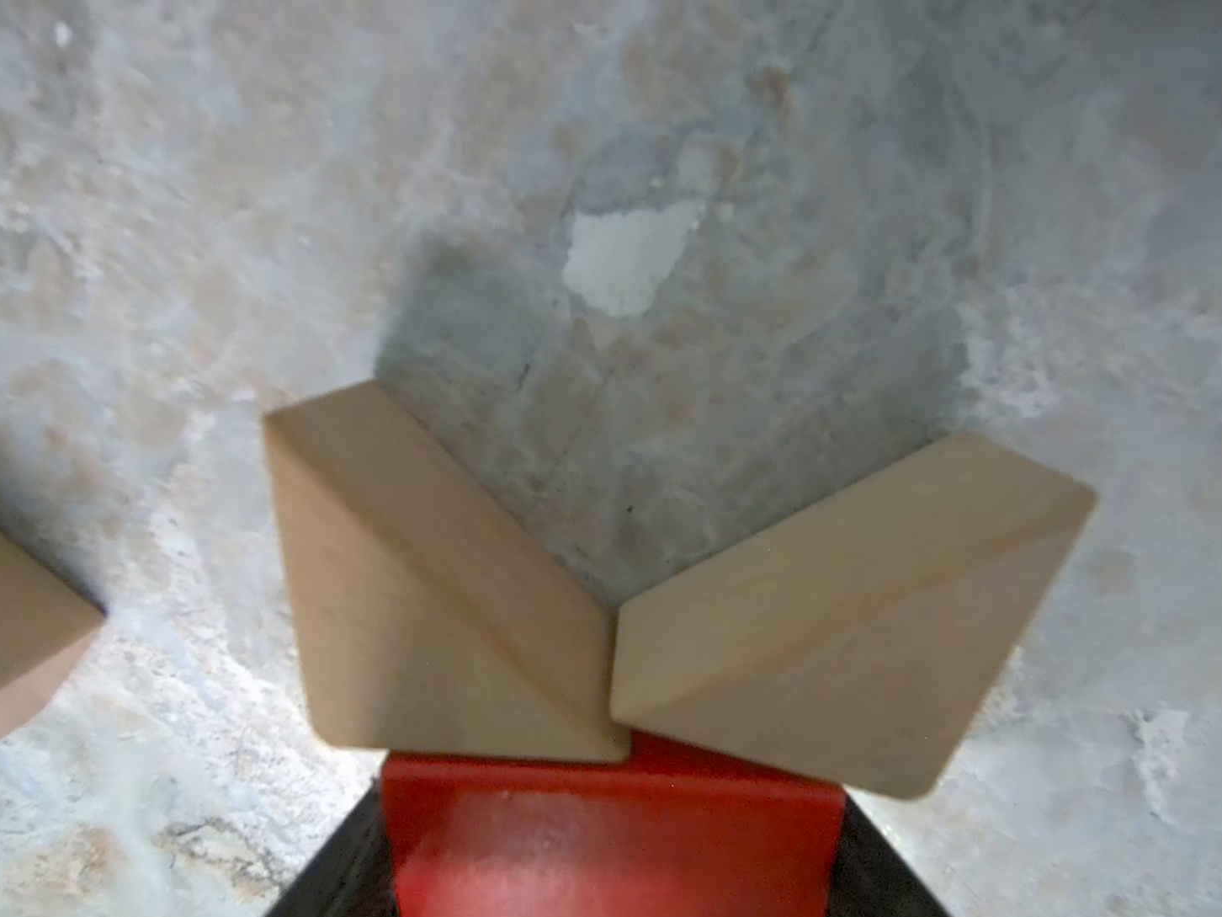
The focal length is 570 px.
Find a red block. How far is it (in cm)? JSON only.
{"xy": [611, 862], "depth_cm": 7.6}
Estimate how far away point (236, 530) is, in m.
0.096
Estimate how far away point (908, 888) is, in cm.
6.7
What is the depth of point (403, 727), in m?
0.072
